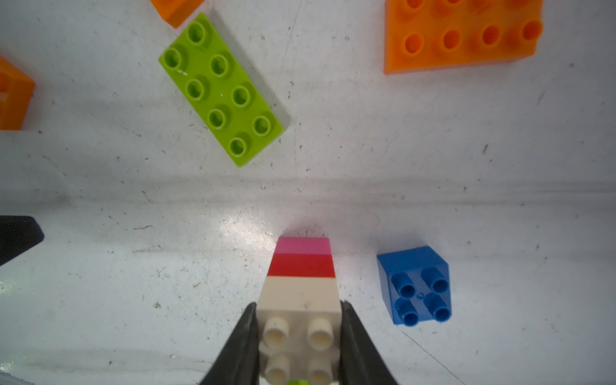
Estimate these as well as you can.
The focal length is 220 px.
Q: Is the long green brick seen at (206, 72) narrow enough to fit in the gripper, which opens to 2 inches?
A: Yes
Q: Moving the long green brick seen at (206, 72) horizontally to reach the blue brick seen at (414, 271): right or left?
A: right
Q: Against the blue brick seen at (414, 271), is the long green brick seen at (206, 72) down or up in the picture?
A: up
